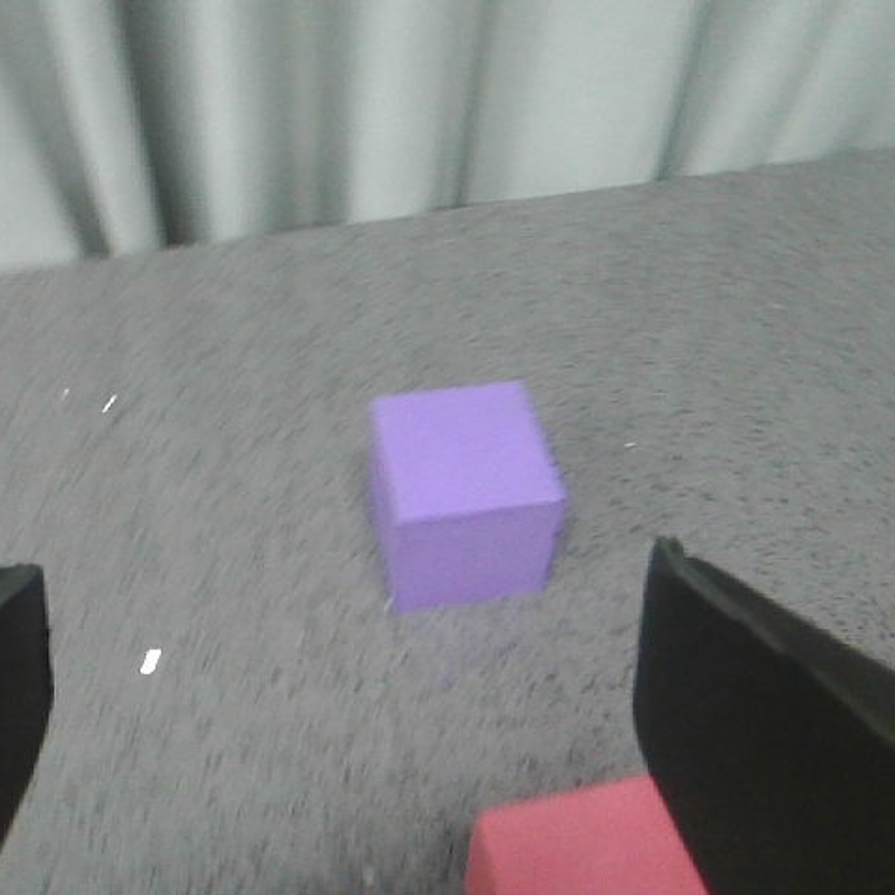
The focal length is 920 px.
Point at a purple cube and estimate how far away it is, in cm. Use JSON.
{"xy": [470, 497], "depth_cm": 32.6}
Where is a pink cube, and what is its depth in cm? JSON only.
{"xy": [603, 841], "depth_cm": 24.6}
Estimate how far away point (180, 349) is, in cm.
47.2
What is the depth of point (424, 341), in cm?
47.1
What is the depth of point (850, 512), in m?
0.390
